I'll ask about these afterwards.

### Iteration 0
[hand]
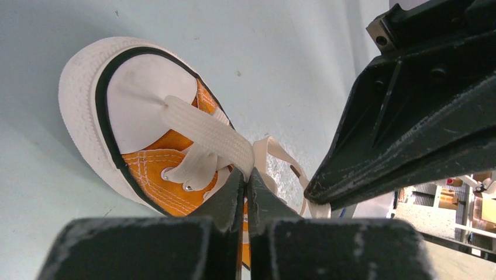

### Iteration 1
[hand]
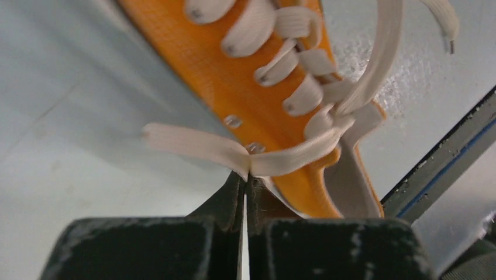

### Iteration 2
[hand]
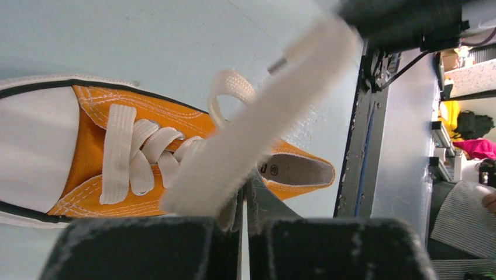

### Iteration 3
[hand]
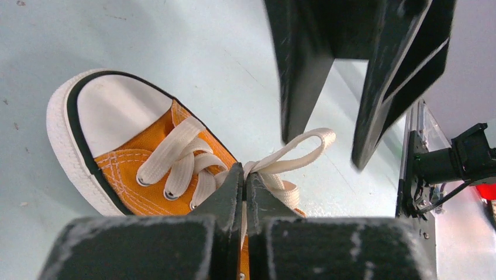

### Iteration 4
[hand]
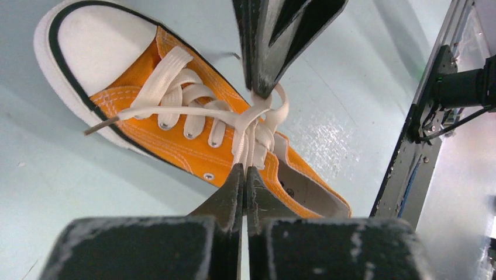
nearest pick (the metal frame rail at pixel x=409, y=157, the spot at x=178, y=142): spot at x=178, y=142
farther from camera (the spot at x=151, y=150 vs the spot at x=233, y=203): spot at x=151, y=150
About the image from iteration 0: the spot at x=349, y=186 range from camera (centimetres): 11.3
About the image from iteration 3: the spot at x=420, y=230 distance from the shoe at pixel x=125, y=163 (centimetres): 48.2
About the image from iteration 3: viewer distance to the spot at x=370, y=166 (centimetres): 39.8
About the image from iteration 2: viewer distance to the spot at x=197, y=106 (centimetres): 22.1
